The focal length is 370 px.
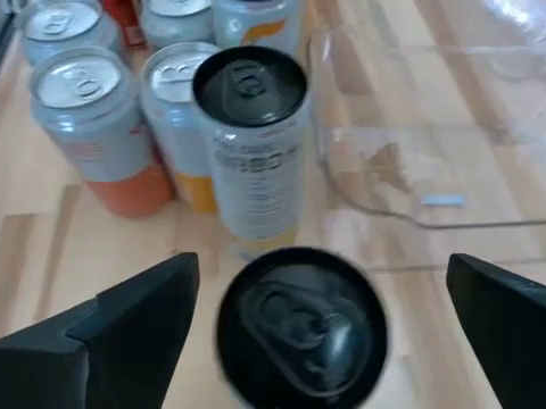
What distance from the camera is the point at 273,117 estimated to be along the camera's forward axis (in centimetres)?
16.0

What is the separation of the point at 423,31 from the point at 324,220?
0.969ft

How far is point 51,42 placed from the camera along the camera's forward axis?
0.250 metres

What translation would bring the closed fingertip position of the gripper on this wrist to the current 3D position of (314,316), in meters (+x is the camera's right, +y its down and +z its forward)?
(-0.002, 0.017, 0.011)

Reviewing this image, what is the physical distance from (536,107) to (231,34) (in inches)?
12.88

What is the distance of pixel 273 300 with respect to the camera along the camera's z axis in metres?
0.122

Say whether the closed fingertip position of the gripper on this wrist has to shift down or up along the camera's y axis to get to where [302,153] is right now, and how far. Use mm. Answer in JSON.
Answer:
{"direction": "up", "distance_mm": 45}

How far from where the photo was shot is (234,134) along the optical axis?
161 mm

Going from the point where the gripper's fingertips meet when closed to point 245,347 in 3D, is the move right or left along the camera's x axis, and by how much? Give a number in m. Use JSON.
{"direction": "left", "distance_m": 0.024}

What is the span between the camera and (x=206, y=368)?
0.823ft

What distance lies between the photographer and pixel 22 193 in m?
0.326

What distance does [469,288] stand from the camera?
0.304 ft

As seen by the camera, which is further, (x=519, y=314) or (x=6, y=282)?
(x=6, y=282)

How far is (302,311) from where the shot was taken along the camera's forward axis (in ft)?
0.394

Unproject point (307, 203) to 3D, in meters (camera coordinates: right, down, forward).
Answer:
(0.030, 0.000, 0.313)

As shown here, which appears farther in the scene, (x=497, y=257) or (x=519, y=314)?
(x=497, y=257)

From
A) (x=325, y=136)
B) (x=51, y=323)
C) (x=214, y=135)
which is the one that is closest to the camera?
(x=51, y=323)

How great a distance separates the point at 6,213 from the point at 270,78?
0.273 m

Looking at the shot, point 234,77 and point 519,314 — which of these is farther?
point 234,77

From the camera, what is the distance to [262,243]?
0.822 ft

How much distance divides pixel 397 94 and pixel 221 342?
1.117 ft

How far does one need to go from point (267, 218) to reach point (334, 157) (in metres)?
0.140

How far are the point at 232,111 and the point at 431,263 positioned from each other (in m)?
0.206

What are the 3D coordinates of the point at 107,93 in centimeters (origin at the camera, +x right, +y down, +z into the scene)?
(-9.6, -6.4, 21.9)

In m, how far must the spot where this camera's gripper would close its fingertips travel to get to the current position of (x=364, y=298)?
0.023

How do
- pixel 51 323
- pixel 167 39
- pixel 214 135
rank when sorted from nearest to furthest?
pixel 51 323 < pixel 214 135 < pixel 167 39

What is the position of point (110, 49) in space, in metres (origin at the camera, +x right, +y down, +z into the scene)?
(-0.110, -0.106, 0.257)
